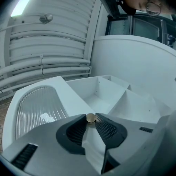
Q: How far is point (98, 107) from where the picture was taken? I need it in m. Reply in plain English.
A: Looking through the camera, point (98, 107) is about 0.501 metres away.
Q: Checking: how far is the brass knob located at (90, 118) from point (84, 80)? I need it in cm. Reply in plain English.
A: The distance from the brass knob located at (90, 118) to point (84, 80) is 38.8 centimetres.
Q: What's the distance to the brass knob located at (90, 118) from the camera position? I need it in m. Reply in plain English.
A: Seen from the camera, the brass knob located at (90, 118) lies at a depth of 0.101 metres.
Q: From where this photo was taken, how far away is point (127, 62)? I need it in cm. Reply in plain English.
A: Relative to the camera, point (127, 62) sits at a depth of 72.2 centimetres.
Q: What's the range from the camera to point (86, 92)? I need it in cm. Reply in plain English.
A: The distance between the lens and point (86, 92) is 54.7 centimetres.
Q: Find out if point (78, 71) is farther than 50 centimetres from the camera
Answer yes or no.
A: yes
